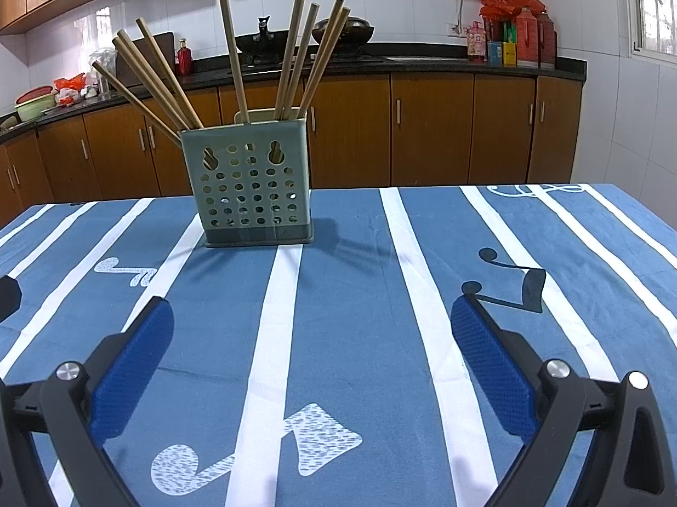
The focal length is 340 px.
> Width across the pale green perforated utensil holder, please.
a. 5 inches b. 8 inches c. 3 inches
a
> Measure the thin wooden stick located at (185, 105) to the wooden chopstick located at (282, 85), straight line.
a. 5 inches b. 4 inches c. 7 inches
b
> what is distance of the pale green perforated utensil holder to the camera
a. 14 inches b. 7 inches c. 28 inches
a
